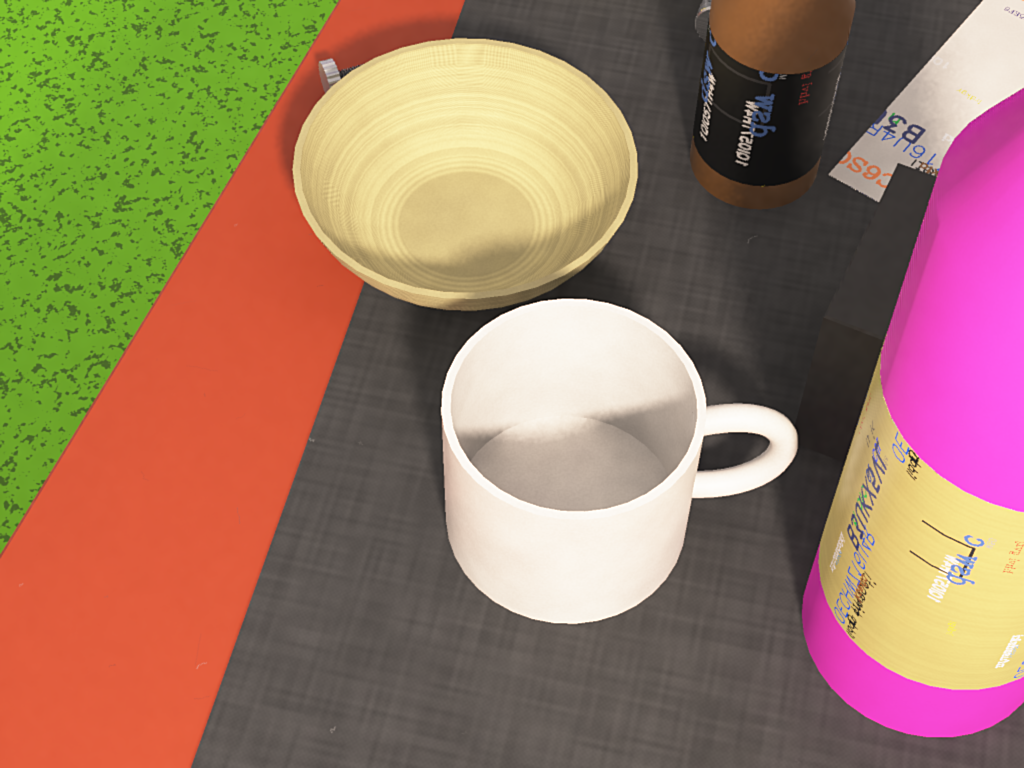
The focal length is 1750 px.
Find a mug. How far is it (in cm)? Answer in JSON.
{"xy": [583, 447], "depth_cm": 67.4}
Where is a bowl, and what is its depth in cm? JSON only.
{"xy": [465, 172], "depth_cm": 75.2}
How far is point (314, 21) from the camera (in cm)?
213.9
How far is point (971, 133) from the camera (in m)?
0.45
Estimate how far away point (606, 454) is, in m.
0.67
